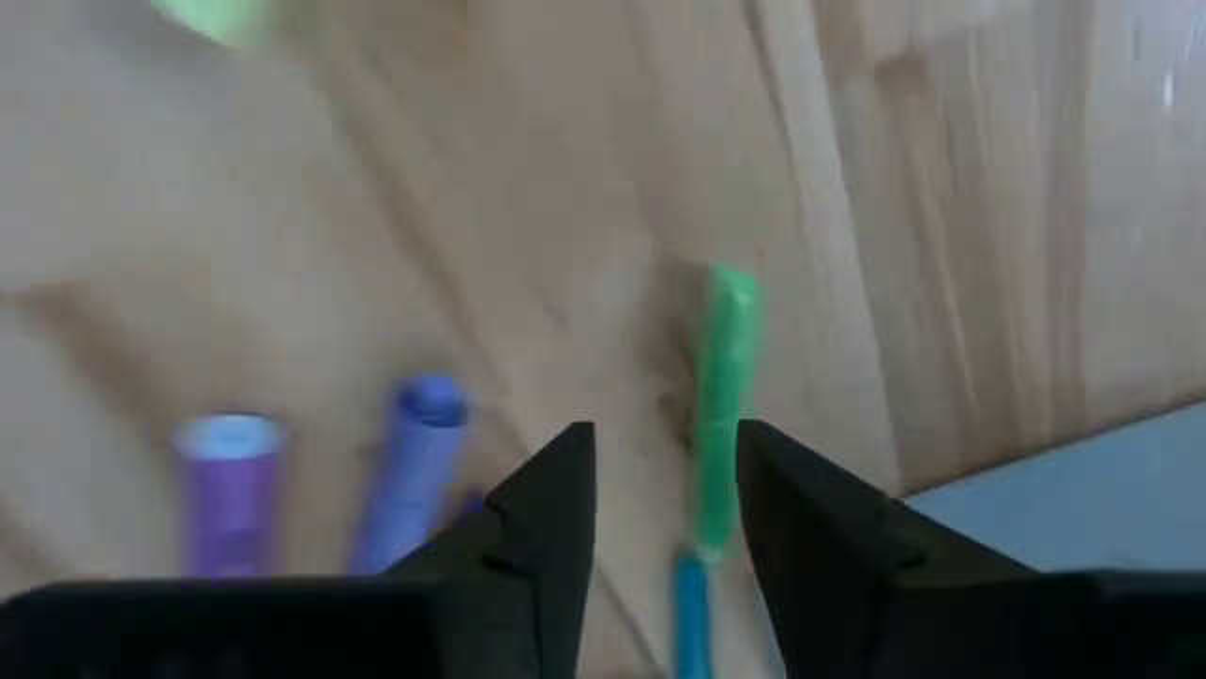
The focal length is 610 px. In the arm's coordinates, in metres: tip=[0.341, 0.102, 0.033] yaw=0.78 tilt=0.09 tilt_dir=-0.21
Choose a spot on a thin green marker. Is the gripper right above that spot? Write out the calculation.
Thin green marker: at (720, 406)
Spot straight below the gripper: (651, 346)
Error right in the image: about 0.018 m
Error up in the image: about -0.016 m
Image right, in the arm's axes = (cos(yaw), sin(yaw)) = (cos(0.78), sin(0.78)) = (0.711, 0.703)
Image up, in the arm's axes = (-sin(yaw), cos(yaw)) = (-0.703, 0.711)
Move = error right * image right + error up * image up = 0.018 * (0.711, 0.703) + (-0.016) * (-0.703, 0.711) = (0.024, 0.001) m
New position = tip + move = (0.341, 0.102) + (0.024, 0.001) = (0.365, 0.103) m
Distance to move = sqrt(0.024^2 + 0.001^2) = 0.024 m
Lined up (within 0.02 m)? 0.024 >= 0.02, so no
